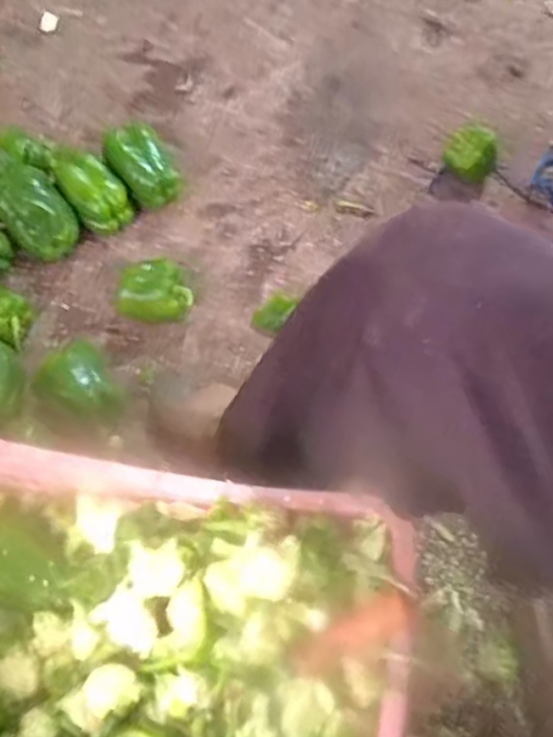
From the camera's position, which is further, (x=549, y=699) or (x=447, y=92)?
(x=447, y=92)

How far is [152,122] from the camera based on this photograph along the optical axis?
3.691ft

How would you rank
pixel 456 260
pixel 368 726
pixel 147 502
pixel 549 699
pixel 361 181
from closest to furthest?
1. pixel 456 260
2. pixel 368 726
3. pixel 147 502
4. pixel 549 699
5. pixel 361 181

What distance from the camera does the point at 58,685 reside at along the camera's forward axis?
1.671ft

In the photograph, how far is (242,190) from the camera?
1054 mm

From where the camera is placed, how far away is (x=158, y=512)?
0.549m

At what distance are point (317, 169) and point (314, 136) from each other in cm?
6.8

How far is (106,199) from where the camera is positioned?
0.958 metres

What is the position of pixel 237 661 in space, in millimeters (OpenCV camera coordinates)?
(-30, 230, 471)

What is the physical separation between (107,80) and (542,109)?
0.754 m

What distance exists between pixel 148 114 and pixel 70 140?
13.9cm

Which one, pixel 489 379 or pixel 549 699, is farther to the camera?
pixel 549 699

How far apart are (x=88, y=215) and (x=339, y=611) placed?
0.704 meters

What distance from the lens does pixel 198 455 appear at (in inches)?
32.08

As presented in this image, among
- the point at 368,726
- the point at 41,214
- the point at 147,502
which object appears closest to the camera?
the point at 368,726

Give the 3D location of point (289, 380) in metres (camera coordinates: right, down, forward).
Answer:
(0.010, 0.011, 0.496)

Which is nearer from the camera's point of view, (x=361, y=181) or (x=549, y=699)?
(x=549, y=699)

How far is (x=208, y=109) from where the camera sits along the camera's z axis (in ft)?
3.769

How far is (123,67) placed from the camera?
3.919ft

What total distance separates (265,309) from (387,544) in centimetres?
48.3

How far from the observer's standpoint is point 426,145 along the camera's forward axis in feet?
3.725

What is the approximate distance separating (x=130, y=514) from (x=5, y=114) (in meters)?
0.852

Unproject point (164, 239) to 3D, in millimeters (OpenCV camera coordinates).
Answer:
(-169, -189, 994)
